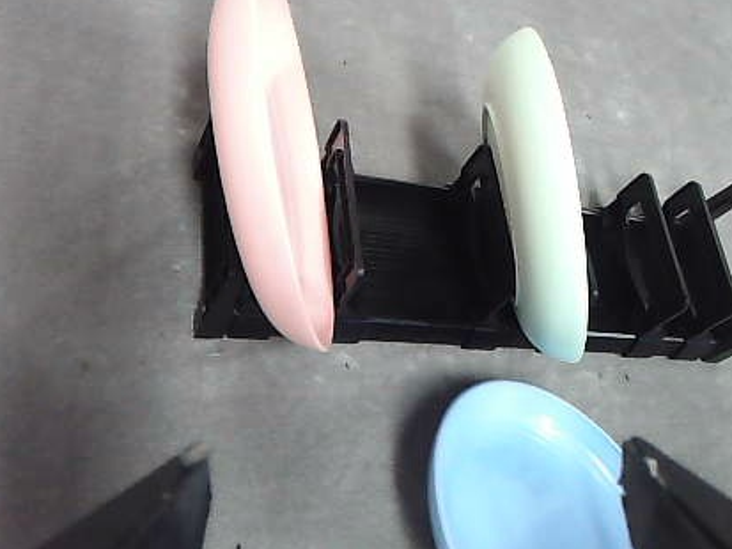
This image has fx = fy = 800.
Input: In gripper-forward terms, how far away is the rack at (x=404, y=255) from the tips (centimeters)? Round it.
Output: 40
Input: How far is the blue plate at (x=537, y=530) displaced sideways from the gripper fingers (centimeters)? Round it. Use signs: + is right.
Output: 7
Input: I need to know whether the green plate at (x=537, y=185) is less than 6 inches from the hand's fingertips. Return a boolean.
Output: false
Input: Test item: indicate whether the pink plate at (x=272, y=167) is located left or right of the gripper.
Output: left
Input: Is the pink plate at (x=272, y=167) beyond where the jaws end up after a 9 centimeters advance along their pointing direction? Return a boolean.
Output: true
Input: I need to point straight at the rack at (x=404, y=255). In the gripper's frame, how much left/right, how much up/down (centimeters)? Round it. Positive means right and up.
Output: [-1, -10]
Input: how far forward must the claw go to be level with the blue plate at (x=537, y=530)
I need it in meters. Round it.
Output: 0.30
